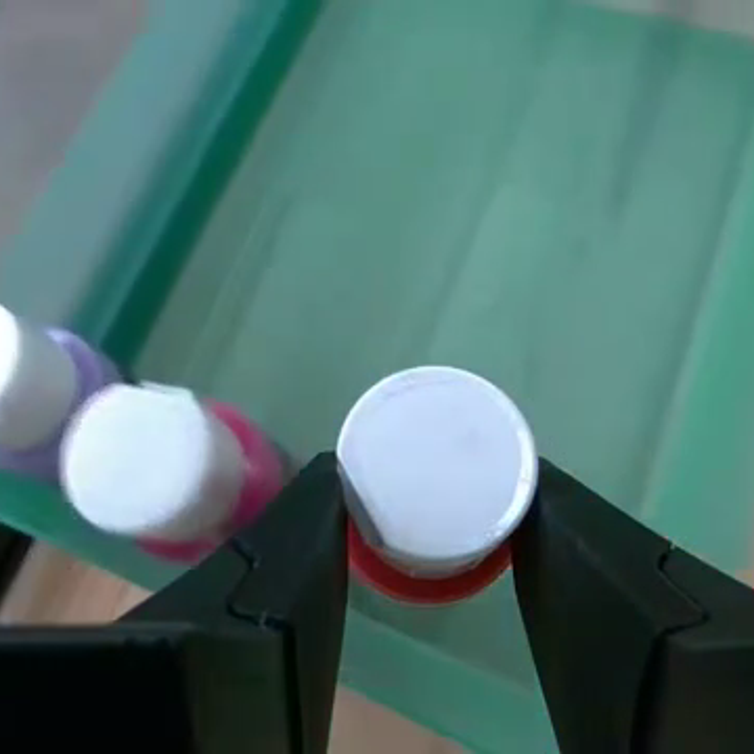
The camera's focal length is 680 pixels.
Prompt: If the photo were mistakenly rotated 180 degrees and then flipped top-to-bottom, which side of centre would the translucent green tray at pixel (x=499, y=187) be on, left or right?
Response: Left

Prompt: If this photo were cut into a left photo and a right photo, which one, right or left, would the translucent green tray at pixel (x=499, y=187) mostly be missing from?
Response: Left

